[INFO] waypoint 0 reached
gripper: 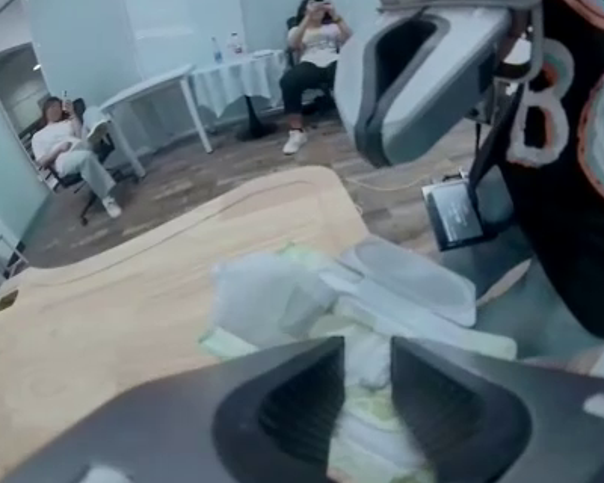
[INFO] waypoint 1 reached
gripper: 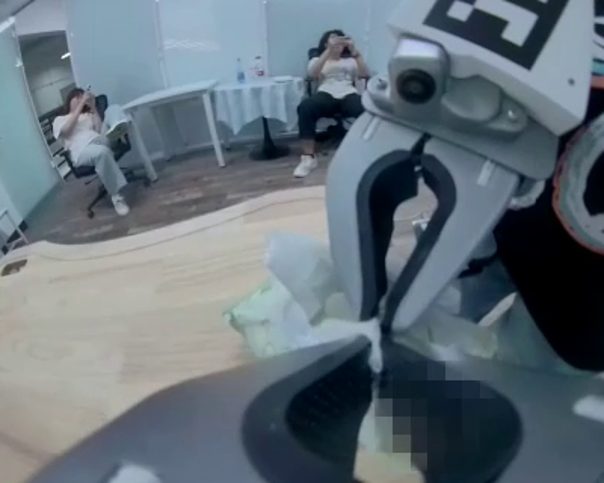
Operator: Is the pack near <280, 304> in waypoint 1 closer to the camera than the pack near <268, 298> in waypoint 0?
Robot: No.
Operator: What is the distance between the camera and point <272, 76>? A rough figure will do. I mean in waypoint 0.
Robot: 1.6 metres.
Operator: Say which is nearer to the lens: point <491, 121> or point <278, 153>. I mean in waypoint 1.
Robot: Point <491, 121>.
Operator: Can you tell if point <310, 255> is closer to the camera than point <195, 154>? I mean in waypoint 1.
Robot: Yes.
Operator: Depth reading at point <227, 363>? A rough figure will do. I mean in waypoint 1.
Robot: 0.2 metres.
